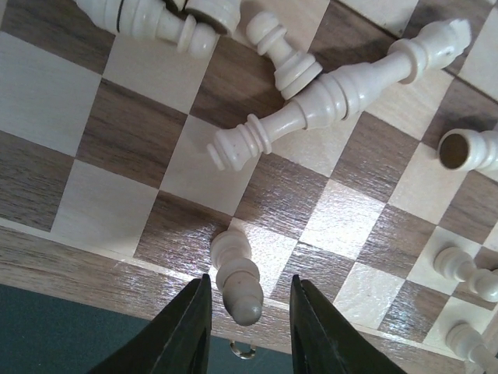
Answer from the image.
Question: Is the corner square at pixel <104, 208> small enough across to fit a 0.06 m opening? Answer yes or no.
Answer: yes

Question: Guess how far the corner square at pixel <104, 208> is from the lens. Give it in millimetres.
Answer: approximately 113 mm

